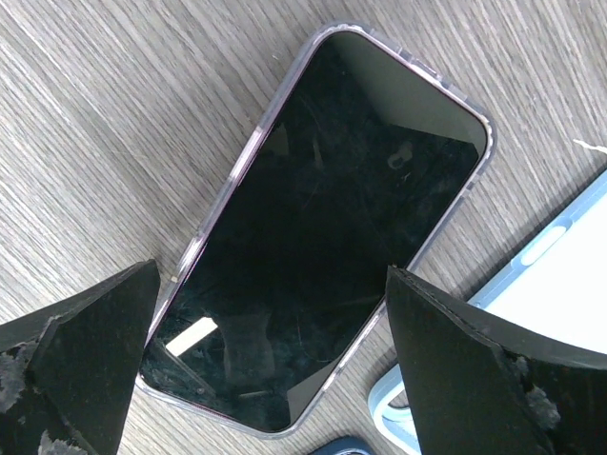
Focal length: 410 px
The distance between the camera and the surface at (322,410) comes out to 180 millimetres.
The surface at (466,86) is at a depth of 147 millimetres.
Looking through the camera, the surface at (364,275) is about 156 millimetres away.
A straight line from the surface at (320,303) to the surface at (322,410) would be 56 millimetres long.
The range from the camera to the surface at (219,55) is 134 millimetres.
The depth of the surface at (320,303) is 157 millimetres.
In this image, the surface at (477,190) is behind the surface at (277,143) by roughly 22 millimetres.
